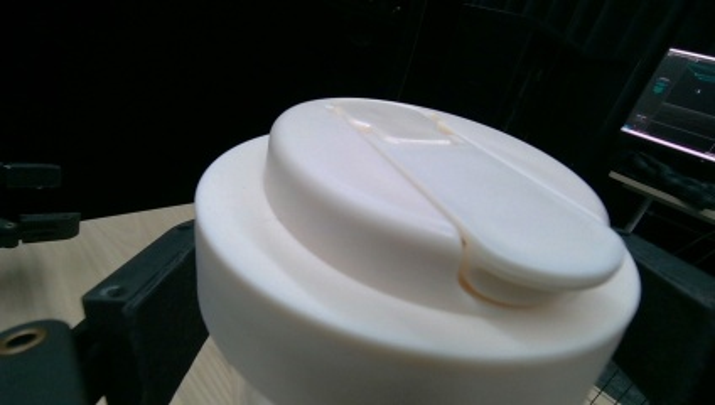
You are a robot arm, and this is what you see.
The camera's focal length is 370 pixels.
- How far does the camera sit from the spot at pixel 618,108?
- 1.37 m
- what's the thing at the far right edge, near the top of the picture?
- a lit computer screen
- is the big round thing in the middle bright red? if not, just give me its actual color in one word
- white
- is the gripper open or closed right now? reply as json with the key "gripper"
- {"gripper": "open"}
